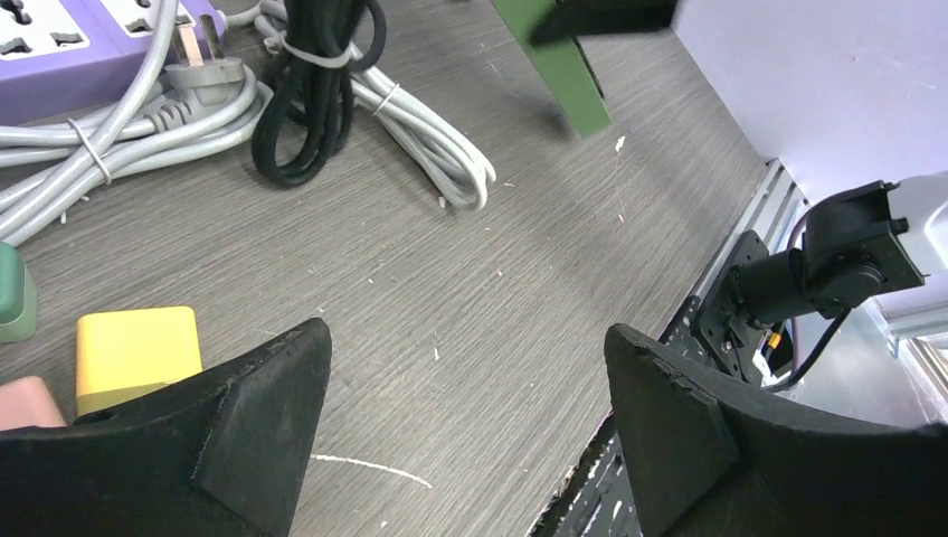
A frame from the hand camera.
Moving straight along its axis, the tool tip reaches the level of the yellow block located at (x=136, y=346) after 0.6 inches.
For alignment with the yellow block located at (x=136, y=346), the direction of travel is left.
